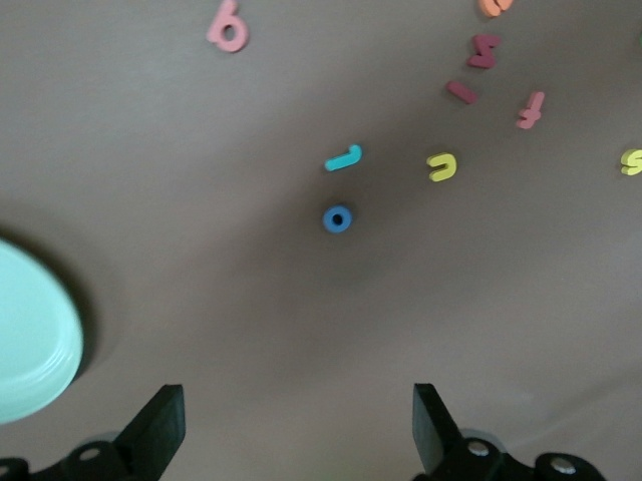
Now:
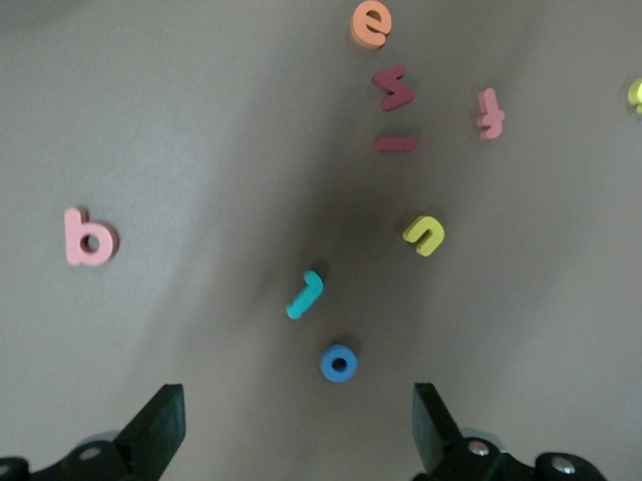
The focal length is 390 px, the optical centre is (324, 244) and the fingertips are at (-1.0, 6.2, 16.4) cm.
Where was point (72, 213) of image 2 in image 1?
[228, 3]
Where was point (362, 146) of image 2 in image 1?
[439, 80]
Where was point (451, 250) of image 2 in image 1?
[452, 187]
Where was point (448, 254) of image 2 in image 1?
[449, 189]
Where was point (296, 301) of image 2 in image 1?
[336, 159]
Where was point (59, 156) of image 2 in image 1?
out of view
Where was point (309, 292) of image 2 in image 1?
[348, 158]
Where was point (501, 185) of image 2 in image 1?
[508, 164]
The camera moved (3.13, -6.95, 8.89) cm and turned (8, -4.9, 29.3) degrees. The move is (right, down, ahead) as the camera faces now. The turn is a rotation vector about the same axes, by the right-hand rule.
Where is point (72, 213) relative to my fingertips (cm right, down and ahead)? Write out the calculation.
Match in image 1: (228, 3)
Lens distortion: small
Without the rotation = (228, 3) rotated by (-8, 4.9, -29.3) degrees = (183, 137)
Disparity in x = 183 - 72 = 111 px
Pixels from centre = 183 - 324 = -141 px
Depth = (focal length * move right - pixels from centre * move ahead) / disparity = (390 * 3.13 - (-141) * 8.89) / 111 = (1220.7 - (-1253.49)) / 111 = 2474.19 / 111 = 22.3 cm
Right of the camera = (x - centre x) * depth / focal length = (72 - 324) * 22.3 / 390 = -14.4 cm
Down from the camera = (y - centre y) * depth / focal length = (213 - 244) * 22.3 / 390 = -1.8 cm
From the fingertips = (right, down, depth) - fingertips = (-14.4, -1.8, 22.3) - (-1.0, 6.2, 16.4) = (-13.4, -8.0, 5.9) cm
Is that point where the fingertips would close? no
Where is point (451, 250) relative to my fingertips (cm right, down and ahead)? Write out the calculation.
Match in image 1: (452, 187)
Lens distortion: small
Without the rotation = (452, 187) rotated by (-8, 4.9, -29.3) degrees = (454, 175)
Disparity in y = 175 - 250 = -75 px
Pixels from centre = 175 - 244 = -69 px
Depth = (focal length * move down - pixels from centre * move ahead) / disparity = (390 * (-6.95) - (-69) * 8.89) / (-75) = (-2710.5 - (-613.41)) / (-75) = -2097.09 / (-75) = 28.0 cm
Right of the camera = (x - centre x) * depth / focal length = (451 - 324) * 28.0 / 390 = 9.1 cm
Down from the camera = (y - centre y) * depth / focal length = (250 - 244) * 28.0 / 390 = 0.4 cm
From the fingertips = (right, down, depth) - fingertips = (9.1, 0.4, 28.0) - (-1.0, 6.2, 16.4) = (10.1, -5.8, 11.6) cm
Is that point where the fingertips would close? no
